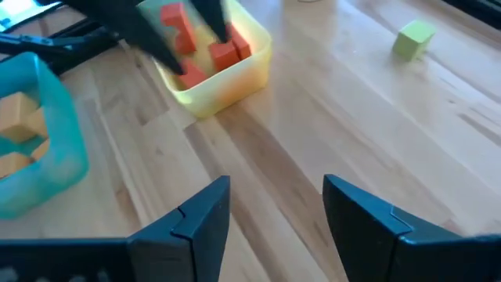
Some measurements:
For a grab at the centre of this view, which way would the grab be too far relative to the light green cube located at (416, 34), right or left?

Left

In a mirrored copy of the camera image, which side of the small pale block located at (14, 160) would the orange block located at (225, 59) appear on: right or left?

Left

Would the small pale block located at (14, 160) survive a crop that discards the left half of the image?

No

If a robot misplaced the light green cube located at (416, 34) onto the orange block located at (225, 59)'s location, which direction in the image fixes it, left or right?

Right

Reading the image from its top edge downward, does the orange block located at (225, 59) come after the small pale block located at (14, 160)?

No

